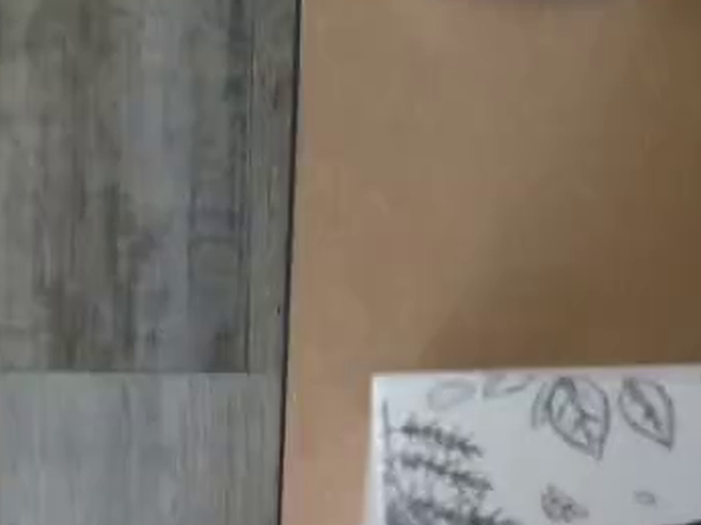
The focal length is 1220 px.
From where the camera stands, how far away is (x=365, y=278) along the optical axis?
327 mm

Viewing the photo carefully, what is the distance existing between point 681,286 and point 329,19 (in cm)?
11.9

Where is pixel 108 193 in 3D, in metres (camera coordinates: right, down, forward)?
(-0.080, -0.023, 0.406)

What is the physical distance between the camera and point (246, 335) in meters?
0.399

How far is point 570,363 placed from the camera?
323 millimetres

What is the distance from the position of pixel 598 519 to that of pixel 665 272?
0.657 feet

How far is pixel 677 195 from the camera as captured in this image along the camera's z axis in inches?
12.99

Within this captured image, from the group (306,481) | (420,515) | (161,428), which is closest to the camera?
(420,515)

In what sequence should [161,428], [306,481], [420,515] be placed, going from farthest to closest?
1. [161,428]
2. [306,481]
3. [420,515]

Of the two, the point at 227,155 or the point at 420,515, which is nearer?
the point at 420,515

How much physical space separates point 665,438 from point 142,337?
28.0 centimetres

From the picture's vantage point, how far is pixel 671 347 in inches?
12.74

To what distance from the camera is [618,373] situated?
14.2 cm

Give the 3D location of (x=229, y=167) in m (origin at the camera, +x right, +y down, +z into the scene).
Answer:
(-0.040, -0.032, 0.408)

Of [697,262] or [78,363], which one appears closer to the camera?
[697,262]

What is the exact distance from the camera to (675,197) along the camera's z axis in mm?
330

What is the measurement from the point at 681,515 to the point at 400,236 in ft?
0.648

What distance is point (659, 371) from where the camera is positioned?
0.143 m

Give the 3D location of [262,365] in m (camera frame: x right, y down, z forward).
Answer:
(-0.029, 0.034, 0.397)

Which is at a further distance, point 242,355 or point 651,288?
point 242,355

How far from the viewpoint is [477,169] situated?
0.331 meters

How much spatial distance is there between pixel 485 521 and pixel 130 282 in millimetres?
279

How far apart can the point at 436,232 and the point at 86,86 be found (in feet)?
0.486
